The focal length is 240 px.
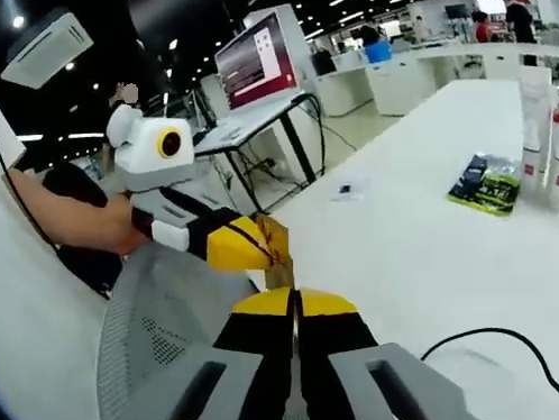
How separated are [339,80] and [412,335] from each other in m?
3.913

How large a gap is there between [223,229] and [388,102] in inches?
123.85

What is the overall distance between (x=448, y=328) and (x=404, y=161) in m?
0.385

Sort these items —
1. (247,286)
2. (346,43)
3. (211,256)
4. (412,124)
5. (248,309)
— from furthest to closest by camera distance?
(346,43) → (412,124) → (247,286) → (211,256) → (248,309)

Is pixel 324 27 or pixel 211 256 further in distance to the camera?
pixel 324 27

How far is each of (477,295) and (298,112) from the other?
205.0 centimetres

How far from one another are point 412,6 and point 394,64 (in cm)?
348.0

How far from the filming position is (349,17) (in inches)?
167.90

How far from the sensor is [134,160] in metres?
0.187

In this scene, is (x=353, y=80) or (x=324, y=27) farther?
(x=324, y=27)

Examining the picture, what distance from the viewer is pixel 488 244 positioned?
216 mm

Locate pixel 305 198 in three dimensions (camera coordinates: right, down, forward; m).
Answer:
(0.058, -0.026, 0.518)

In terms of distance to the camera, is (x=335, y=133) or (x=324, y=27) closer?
(x=335, y=133)

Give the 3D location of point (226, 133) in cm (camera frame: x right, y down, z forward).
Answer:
(-13.4, -18.8, 55.8)

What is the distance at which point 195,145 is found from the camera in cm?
66.7

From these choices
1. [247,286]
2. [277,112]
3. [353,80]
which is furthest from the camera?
[353,80]

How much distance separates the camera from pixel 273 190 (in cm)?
233.8

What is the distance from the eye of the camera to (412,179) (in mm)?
405

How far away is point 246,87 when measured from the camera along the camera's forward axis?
26.29 inches

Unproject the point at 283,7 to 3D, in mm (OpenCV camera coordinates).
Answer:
(0, -4160, 3599)

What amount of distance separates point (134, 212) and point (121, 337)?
0.365 feet

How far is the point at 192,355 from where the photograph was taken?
0.064 metres

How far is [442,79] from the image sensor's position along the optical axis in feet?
7.057
